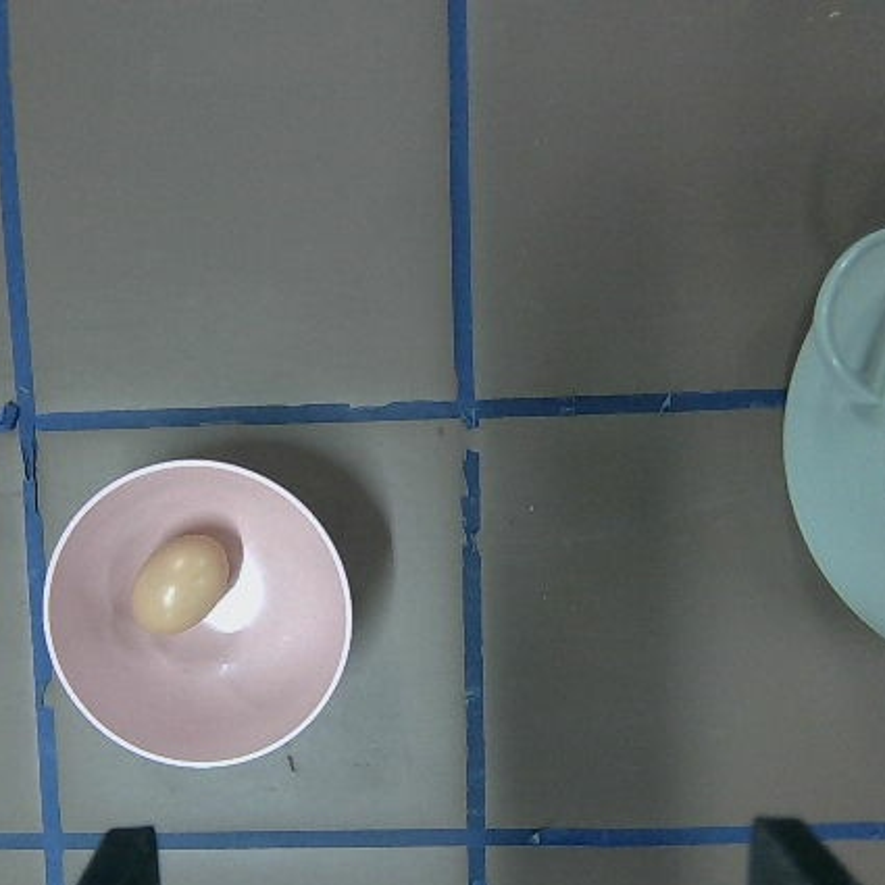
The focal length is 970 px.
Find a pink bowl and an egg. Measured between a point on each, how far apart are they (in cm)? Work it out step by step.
Pink bowl: pixel (211, 696), depth ≈ 50.8 cm
Egg: pixel (184, 577), depth ≈ 49.2 cm
Offset in the image plane ≈ 6.5 cm
Depth offset = 50.8 - 49.2 = 1.6 cm
Total distance = √(offset in the image plane² + depth offset²) = √(6.5² + 1.6²) = 6.7 cm
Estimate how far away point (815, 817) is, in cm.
52.5
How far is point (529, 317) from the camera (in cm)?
50.6
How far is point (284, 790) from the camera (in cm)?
53.8
